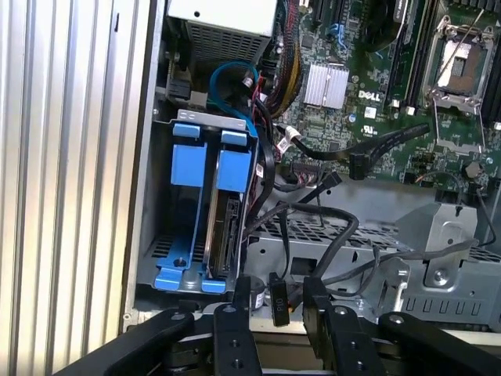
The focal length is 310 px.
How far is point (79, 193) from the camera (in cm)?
34.1
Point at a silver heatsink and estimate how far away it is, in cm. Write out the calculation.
Location: (327, 80)
Opposite edges: (323, 106), (330, 65)
Size in the image = √((330 − 323)² + (106 − 65)²) = 42 px
Actual size ≈ 4.3 cm
Distance from the camera = focal length × actual size ÷ size in the image = 310 × 4.3 ÷ 42 = 31.7 cm
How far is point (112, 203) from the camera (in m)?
0.349
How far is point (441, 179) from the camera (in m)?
0.376
